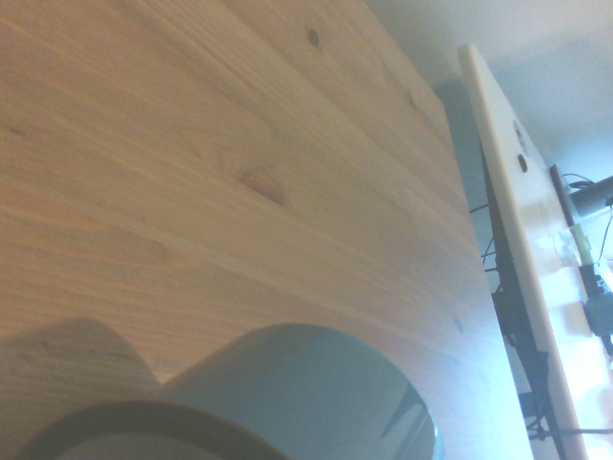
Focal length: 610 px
farthest of point (x=73, y=325) and point (x=298, y=44):
Point (x=298, y=44).
point (x=298, y=44) to point (x=43, y=246) straight line:
25.8 centimetres.
Distance (point (x=510, y=61), point (x=555, y=382)):
61.1 centimetres.
farther target (point (x=259, y=291), point (x=510, y=61)):
Point (x=510, y=61).
point (x=488, y=99) z distance from camera:
91.5 centimetres.
distance from camera to point (x=555, y=382):
72.6 centimetres.
point (x=43, y=246) depth estimate:
17.5 centimetres.
3D dist point (x=488, y=99) to point (x=259, y=291):
74.6 centimetres.
